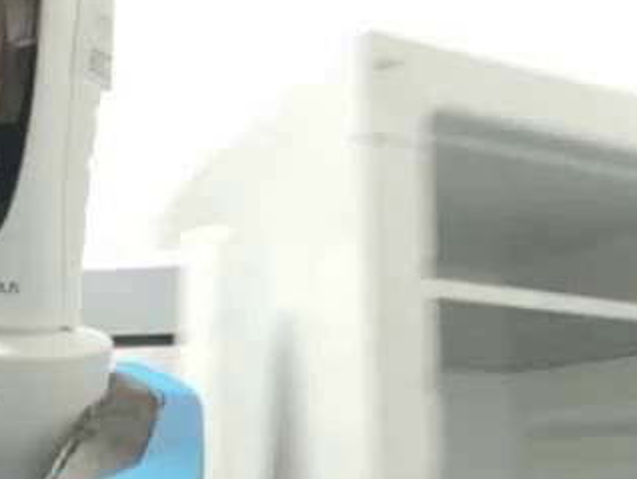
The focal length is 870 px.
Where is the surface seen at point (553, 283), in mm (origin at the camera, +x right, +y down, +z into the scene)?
(185, 36, 697)

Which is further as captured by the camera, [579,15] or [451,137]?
[579,15]

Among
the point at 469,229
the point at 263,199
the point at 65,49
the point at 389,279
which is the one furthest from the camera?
the point at 469,229

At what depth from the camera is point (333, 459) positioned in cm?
40.4

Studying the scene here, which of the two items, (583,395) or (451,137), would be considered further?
(583,395)

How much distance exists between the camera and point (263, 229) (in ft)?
1.68

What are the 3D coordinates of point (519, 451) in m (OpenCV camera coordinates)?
(0.167, 0.177, 0.720)

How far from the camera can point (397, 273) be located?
1.321 ft

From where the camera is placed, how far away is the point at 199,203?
62.3 cm

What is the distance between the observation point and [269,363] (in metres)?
0.48

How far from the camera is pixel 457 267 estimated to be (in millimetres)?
711

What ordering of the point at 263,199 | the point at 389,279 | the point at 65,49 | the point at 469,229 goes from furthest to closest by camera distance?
the point at 469,229 → the point at 263,199 → the point at 389,279 → the point at 65,49

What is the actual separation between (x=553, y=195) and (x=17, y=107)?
1.579ft

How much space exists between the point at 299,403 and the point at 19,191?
348 millimetres

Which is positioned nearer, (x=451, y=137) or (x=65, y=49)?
(x=65, y=49)

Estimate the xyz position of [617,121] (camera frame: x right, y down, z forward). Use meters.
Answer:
(0.160, -0.063, 0.484)

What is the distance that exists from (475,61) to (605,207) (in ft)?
0.60

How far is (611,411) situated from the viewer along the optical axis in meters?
0.64

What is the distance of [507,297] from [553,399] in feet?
0.89

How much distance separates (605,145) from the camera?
0.48 meters

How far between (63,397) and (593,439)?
60.9 cm

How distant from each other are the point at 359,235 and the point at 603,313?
163 millimetres

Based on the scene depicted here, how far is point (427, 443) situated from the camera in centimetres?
38.7
